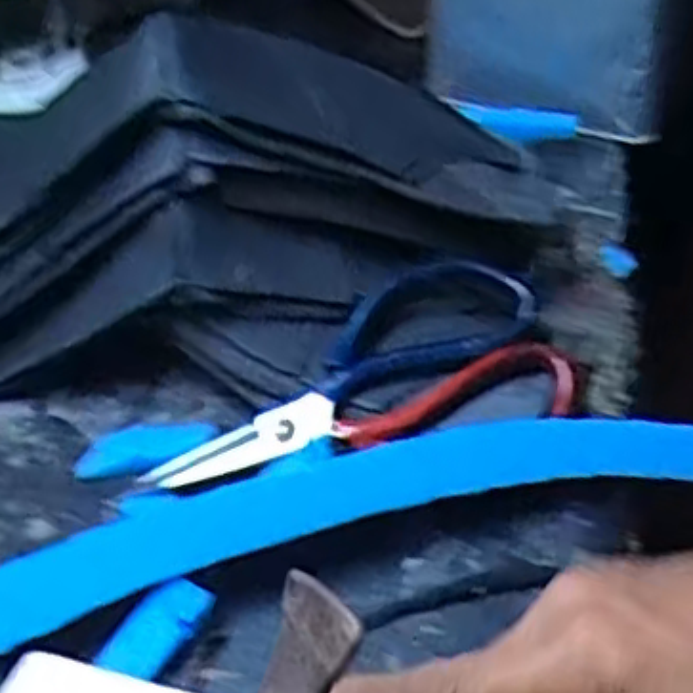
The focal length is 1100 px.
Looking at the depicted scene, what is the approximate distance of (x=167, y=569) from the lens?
15.55 inches

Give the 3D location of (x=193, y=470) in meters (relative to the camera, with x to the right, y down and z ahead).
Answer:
(-0.063, 0.051, 0.453)

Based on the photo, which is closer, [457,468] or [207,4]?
[457,468]

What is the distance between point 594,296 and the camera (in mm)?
550

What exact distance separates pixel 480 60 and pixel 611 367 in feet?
0.836

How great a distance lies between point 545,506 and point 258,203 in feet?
0.576

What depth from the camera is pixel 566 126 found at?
0.660 metres

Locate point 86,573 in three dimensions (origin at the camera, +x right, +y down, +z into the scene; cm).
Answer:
(-9.3, 8.2, 39.7)

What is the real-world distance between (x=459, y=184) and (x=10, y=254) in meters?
0.199

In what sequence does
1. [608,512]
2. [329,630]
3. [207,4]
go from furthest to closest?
1. [207,4]
2. [608,512]
3. [329,630]

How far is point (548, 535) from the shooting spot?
0.428 meters

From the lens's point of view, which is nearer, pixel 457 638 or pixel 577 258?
pixel 457 638

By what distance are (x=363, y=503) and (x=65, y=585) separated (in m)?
0.111

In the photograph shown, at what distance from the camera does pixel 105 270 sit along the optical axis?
47.6 centimetres

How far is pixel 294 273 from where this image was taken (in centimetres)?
48.2

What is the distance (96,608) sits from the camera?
0.388 metres

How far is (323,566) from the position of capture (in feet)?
1.381

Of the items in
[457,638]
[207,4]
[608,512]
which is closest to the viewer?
[457,638]

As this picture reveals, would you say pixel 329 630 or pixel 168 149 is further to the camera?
pixel 168 149

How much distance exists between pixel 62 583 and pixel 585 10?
42.6cm

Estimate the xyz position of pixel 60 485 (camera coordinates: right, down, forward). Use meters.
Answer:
(-0.120, 0.059, 0.467)

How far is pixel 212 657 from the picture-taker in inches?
15.46

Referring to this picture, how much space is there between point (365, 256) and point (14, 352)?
162mm
